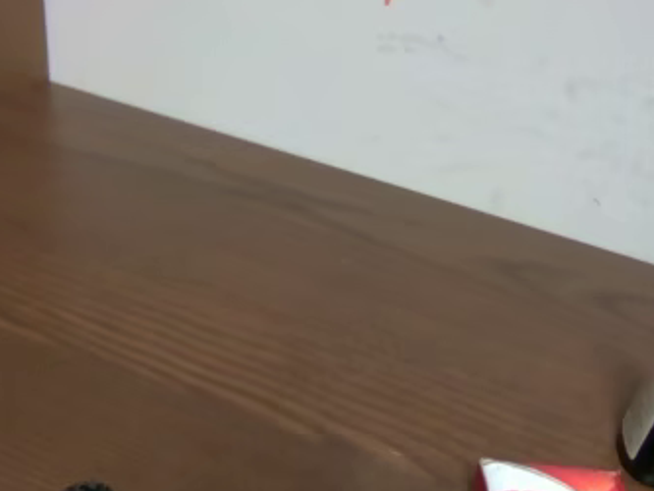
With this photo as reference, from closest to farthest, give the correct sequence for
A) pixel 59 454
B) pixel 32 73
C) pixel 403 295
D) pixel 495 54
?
pixel 59 454
pixel 403 295
pixel 495 54
pixel 32 73

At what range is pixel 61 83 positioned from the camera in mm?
737

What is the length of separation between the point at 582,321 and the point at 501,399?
128 mm

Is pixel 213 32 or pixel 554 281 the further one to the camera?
pixel 213 32

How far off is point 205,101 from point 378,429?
44.0cm

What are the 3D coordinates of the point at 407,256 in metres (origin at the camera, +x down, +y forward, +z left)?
(0.009, 0.514, -0.066)

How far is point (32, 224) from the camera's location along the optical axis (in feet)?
1.578

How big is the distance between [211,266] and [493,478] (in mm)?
260

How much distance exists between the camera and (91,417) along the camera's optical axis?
12.92 inches

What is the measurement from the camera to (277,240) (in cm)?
50.9

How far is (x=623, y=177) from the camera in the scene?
539mm

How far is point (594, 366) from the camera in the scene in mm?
415

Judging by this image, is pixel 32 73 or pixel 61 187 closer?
pixel 61 187

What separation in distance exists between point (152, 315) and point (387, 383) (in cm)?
15.1

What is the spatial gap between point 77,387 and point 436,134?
383 mm

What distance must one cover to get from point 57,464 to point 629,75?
488 millimetres

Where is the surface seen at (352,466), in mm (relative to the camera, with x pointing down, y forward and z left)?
(112, 317, -13)

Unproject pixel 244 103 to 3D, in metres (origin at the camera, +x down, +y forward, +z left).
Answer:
(-0.140, 0.659, 0.079)

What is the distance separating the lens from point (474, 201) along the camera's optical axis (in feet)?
1.977

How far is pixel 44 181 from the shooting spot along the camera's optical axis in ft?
1.772

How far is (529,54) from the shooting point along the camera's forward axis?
533 mm

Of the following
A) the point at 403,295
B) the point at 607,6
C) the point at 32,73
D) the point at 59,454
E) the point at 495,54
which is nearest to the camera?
the point at 59,454

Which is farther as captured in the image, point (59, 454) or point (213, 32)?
point (213, 32)
